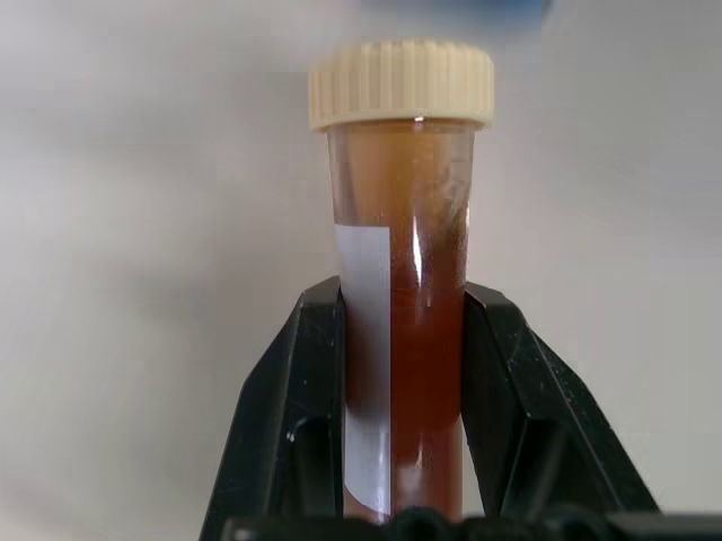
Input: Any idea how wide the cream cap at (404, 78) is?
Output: 1.1 cm
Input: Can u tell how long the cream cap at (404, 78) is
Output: 3.0 cm
